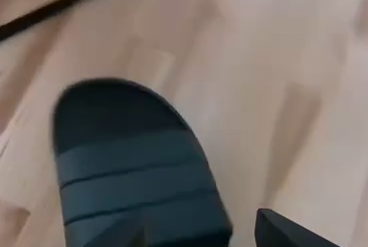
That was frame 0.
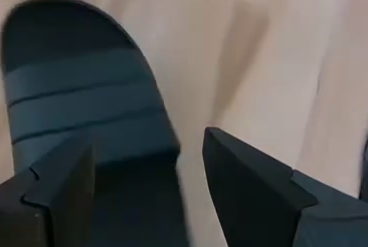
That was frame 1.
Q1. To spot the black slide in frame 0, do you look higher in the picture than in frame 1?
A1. no

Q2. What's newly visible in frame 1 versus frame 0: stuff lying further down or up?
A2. down

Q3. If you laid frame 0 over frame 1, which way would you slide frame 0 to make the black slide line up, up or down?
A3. up

